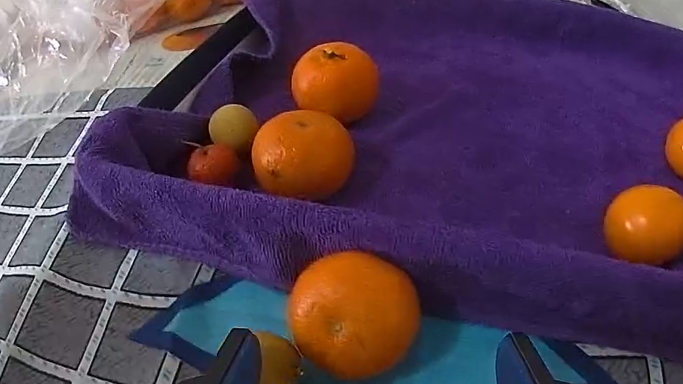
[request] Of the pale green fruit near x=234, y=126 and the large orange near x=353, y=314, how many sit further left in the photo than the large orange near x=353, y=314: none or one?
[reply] One
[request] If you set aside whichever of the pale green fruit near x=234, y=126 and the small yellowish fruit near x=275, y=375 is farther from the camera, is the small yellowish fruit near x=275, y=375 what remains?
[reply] Yes
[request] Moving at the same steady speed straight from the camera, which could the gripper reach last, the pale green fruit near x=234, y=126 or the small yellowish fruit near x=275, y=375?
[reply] The pale green fruit
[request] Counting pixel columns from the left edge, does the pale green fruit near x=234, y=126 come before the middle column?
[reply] Yes
